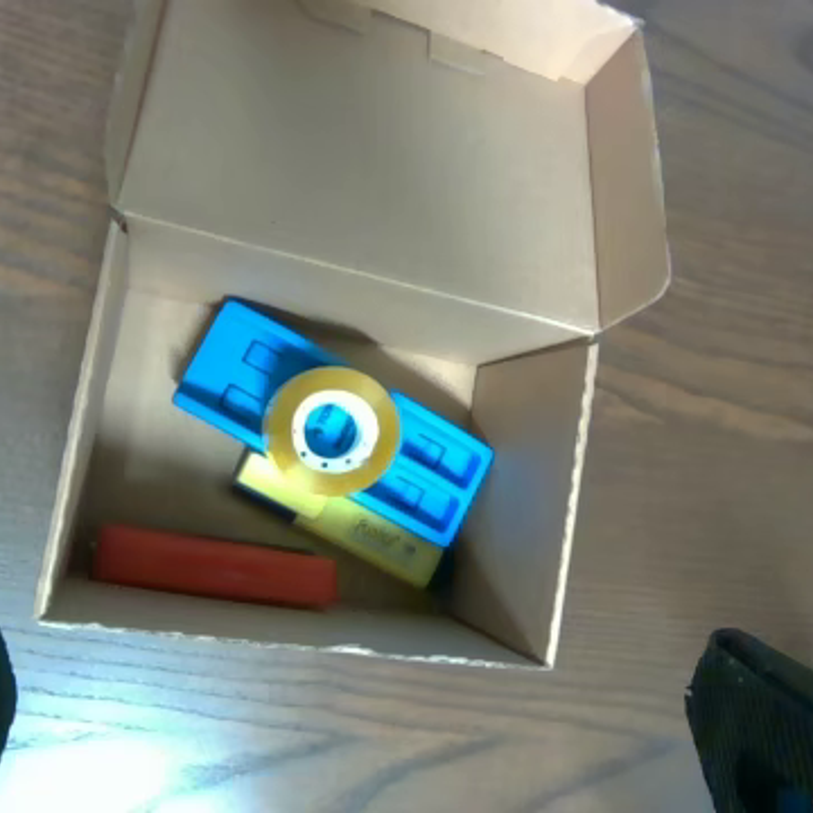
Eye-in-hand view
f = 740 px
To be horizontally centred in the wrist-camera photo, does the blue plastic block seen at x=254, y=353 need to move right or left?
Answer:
right
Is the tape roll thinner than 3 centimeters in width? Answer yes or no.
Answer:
No.
